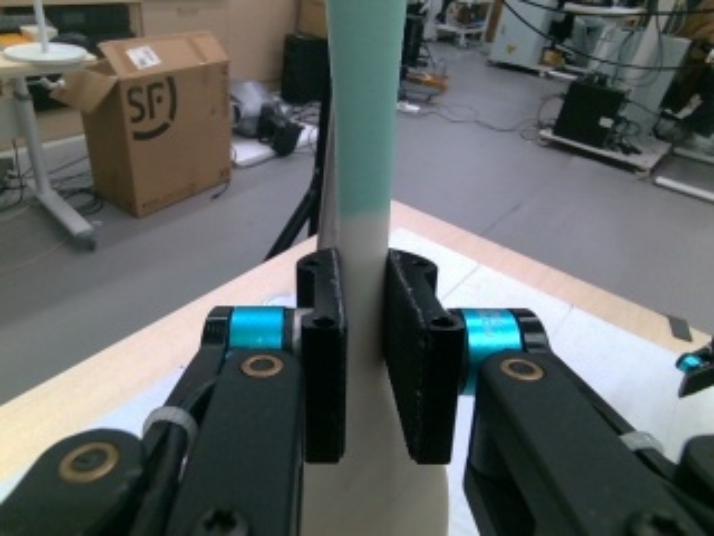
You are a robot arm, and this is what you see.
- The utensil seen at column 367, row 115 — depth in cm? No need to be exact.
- 9 cm
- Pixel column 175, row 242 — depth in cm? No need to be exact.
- 172 cm
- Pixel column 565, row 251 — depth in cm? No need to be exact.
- 210 cm
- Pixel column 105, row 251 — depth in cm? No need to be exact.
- 161 cm
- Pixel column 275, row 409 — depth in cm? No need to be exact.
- 6 cm
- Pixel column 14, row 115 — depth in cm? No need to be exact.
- 159 cm
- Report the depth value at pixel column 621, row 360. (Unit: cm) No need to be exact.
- 56 cm
